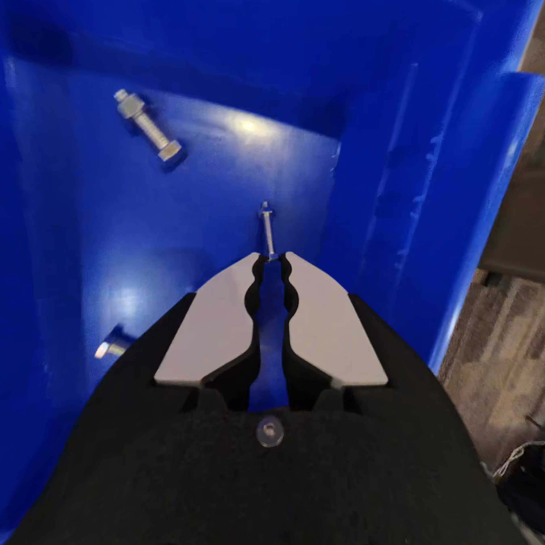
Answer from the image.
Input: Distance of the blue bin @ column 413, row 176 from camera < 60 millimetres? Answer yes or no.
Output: No.
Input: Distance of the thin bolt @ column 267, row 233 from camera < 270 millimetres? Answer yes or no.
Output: Yes.
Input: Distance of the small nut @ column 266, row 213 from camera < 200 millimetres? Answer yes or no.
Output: Yes.
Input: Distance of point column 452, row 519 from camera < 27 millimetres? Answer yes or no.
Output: No.
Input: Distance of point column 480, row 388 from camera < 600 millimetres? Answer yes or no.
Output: No.
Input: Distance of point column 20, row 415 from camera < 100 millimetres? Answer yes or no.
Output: No.
